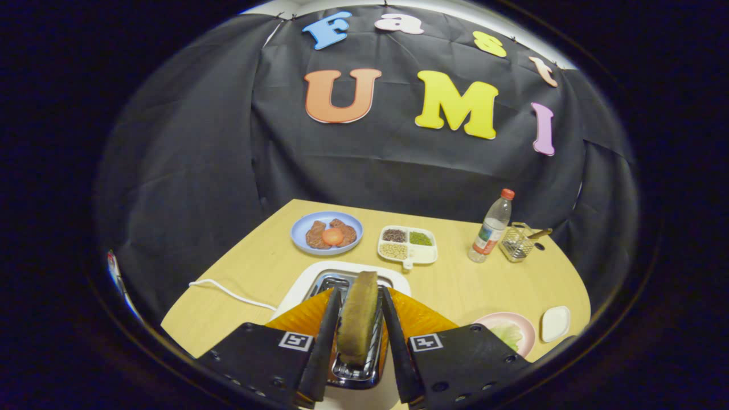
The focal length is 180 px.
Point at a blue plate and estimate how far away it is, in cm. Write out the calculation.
Pixel: (299, 228)
Edge pixels: (290, 233), (363, 233)
Size in pixels = 363 − 290 = 73 px
True size ≈ 20.0 cm
Distance = focal length × true size / size in pixels = 180 × 20.0 / 73 = 49.3 cm
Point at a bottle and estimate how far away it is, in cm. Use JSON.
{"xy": [497, 218], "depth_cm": 36.8}
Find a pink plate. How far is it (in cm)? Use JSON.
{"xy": [499, 318], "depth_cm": 22.0}
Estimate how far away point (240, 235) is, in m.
0.681
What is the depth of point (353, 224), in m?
0.529
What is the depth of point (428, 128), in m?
0.620
